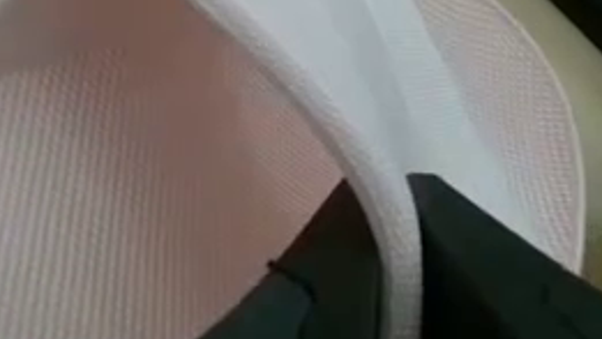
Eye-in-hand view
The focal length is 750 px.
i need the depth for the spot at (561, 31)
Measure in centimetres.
Depth: 30.5cm.
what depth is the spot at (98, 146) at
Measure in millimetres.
152mm, roughly.
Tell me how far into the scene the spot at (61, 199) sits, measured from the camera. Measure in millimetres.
Somewhere near 146mm.
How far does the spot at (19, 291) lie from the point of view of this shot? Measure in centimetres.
13.8cm from the camera.
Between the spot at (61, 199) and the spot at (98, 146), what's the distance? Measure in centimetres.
1.3cm
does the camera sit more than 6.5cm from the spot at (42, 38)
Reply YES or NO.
YES
